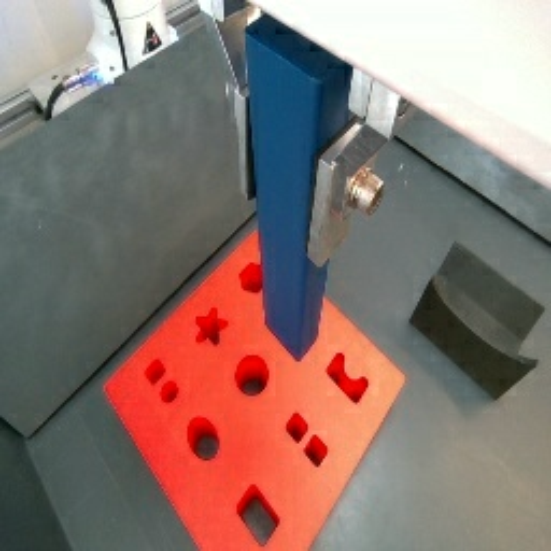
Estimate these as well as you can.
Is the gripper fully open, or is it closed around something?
Closed around something
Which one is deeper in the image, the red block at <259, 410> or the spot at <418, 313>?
the spot at <418, 313>
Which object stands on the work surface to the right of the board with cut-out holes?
A dark grey block with a curved face
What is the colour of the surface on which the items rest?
Dark grey
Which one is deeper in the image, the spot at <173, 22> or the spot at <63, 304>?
the spot at <173, 22>
